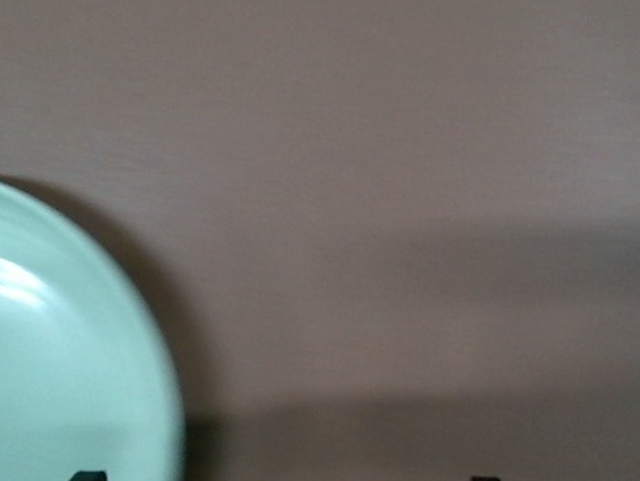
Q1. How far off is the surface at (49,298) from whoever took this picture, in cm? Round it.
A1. 24

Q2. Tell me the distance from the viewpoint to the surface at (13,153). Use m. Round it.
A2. 0.25

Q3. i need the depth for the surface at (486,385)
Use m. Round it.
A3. 0.24

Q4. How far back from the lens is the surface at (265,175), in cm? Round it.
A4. 25

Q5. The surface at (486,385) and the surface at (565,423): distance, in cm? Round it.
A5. 4

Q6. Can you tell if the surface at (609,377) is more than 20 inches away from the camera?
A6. no

